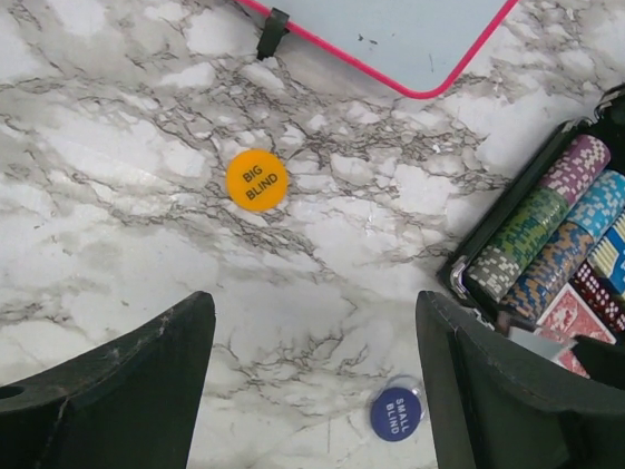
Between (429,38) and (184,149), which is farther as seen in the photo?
(184,149)

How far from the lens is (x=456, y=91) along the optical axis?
0.43m

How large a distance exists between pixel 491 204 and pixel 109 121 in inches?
13.06

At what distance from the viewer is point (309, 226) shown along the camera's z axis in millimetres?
400

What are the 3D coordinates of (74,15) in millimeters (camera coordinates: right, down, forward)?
(-168, -155, 351)

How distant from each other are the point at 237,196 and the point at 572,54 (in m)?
0.36

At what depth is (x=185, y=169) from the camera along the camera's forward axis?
14.71 inches

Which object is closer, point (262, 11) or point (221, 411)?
point (262, 11)

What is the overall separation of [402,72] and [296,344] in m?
0.23

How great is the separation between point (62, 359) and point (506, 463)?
1.171ft

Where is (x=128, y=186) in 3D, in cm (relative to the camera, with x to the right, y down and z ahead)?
(-13.5, -3.5, 36.4)

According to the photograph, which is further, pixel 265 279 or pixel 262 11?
pixel 265 279

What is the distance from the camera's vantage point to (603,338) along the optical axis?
455mm

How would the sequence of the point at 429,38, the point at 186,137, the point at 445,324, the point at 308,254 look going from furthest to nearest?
the point at 308,254 > the point at 186,137 > the point at 429,38 > the point at 445,324

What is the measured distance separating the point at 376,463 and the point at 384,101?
0.32 metres

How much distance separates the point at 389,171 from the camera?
0.42 metres

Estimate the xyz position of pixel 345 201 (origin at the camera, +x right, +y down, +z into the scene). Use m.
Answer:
(0.029, -0.028, 0.408)

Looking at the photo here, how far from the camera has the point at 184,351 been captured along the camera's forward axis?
0.386ft

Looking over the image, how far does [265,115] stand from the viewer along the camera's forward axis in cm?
38.8

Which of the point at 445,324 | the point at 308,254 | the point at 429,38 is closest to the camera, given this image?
the point at 445,324

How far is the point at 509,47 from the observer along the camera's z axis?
0.45m

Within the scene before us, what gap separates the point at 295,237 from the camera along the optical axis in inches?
15.65

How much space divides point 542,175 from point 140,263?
1.144 feet
